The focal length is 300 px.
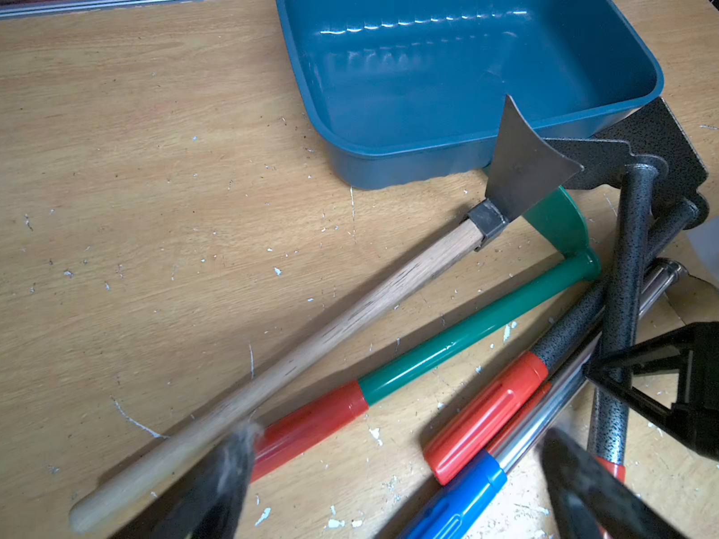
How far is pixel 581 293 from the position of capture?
27.0 cm

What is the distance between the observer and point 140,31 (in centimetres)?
37.2

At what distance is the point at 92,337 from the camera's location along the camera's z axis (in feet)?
0.836

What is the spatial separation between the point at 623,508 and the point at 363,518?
201mm

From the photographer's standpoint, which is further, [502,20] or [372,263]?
[502,20]

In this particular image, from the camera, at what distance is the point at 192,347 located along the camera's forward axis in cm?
25.2

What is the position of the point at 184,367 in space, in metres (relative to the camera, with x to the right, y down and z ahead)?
(-0.134, 0.071, 0.247)

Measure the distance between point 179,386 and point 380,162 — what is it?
0.739 ft

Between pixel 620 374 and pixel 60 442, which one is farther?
pixel 60 442

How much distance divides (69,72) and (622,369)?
1.892 feet

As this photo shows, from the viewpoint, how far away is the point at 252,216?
292 millimetres

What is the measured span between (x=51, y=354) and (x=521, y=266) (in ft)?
1.295

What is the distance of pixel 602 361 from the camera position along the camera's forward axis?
0.696ft

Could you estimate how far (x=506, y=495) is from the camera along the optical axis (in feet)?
0.714

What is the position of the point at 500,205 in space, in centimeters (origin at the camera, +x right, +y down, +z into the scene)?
(12.3, -5.2, 25.1)

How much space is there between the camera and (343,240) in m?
0.284

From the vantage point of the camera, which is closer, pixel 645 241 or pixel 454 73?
pixel 645 241

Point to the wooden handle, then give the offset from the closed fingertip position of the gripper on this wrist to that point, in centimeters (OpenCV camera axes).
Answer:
(321, 340), offset (-3.7, 0.0, 14.1)
